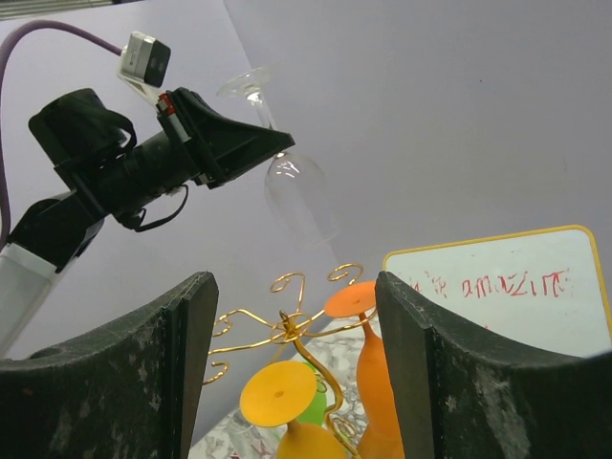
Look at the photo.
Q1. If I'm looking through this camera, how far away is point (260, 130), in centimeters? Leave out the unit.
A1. 37.5

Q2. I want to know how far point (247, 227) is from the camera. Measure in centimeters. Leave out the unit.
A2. 97.3

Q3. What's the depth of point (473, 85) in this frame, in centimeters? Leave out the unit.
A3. 63.1

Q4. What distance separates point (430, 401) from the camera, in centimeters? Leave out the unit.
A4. 8.1

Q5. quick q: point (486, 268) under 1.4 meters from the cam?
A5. Yep.

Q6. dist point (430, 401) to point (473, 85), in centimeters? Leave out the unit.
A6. 66.9

